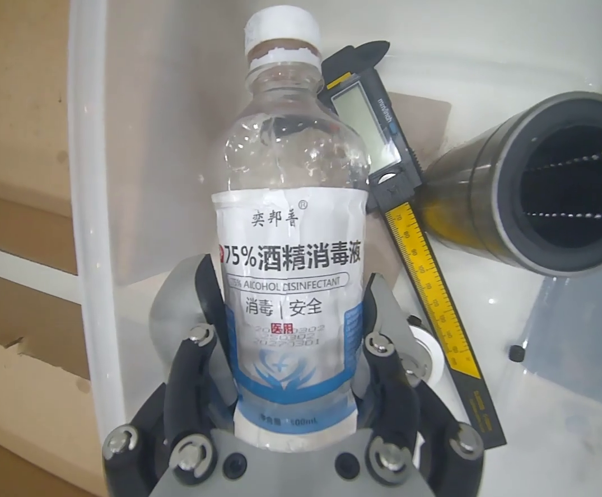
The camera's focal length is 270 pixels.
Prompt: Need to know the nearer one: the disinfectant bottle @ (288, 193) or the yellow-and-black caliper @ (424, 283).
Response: the disinfectant bottle

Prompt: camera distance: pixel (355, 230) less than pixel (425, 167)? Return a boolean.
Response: true

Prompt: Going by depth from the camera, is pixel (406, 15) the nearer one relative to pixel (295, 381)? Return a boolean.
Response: false

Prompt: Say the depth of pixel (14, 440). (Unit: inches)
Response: around 8.7 in

